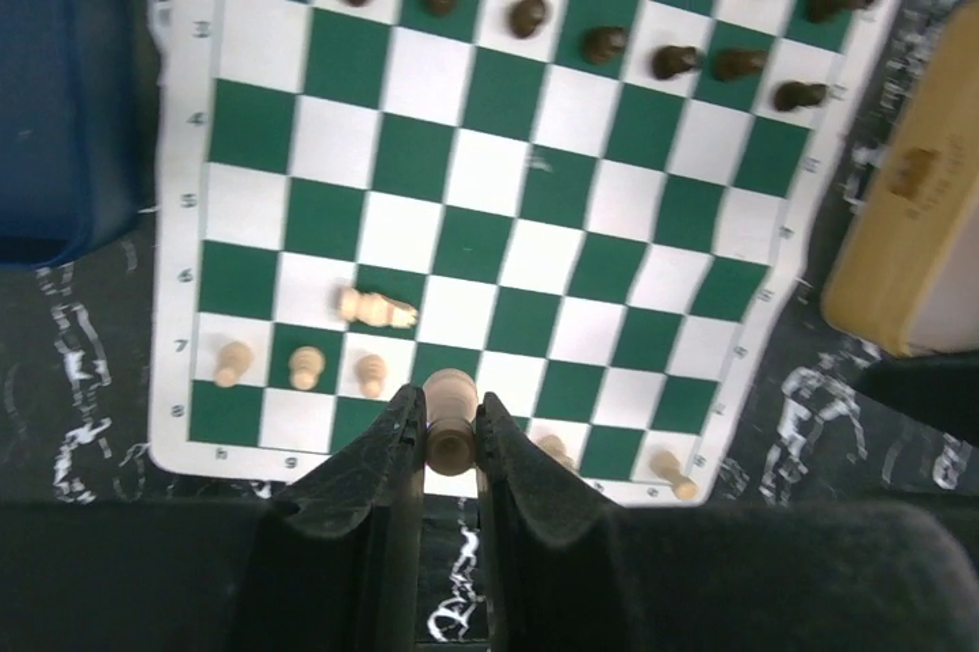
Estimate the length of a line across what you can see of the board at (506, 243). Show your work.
Real size ~ 33.8 cm
Endpoints: (159, 233), (802, 253)
Apparent size = sqrt((802 - 159)**2 + (253 - 233)**2) = 643 px
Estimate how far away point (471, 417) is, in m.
0.146
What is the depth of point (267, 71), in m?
0.259
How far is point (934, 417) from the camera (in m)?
0.204
